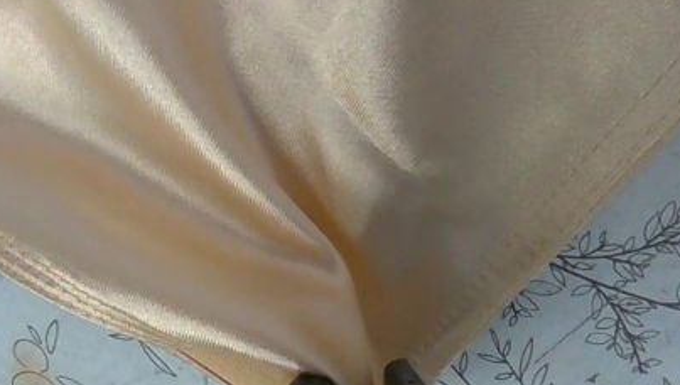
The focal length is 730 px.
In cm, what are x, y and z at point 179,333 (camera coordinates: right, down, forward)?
(-3.5, 3.1, 15.9)

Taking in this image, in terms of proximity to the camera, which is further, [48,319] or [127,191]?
[48,319]

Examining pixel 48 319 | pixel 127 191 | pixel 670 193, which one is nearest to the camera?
pixel 670 193

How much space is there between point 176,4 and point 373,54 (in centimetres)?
3.8

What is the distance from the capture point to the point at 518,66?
12.9cm

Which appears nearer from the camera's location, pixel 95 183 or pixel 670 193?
pixel 670 193

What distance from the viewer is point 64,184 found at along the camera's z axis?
0.156 metres

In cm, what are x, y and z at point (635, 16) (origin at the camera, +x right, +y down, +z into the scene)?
(4.9, -2.9, 12.4)

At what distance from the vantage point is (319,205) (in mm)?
143

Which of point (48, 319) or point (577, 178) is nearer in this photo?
point (577, 178)

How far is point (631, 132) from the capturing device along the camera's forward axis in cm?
12.9

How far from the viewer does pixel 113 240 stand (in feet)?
0.513

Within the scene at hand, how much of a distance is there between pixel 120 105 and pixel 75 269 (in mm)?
39

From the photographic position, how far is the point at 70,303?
0.543ft

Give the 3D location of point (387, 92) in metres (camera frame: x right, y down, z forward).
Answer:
(0.009, -0.018, 0.134)

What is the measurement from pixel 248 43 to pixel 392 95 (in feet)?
0.093

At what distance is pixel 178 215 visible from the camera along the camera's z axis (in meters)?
0.151

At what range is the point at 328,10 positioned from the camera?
0.437 ft

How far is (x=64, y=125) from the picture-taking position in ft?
0.498

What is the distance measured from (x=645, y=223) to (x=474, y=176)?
0.033 metres

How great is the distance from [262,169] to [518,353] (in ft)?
0.210

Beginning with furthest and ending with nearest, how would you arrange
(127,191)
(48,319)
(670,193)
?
1. (48,319)
2. (127,191)
3. (670,193)

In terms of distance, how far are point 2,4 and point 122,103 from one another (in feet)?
0.096
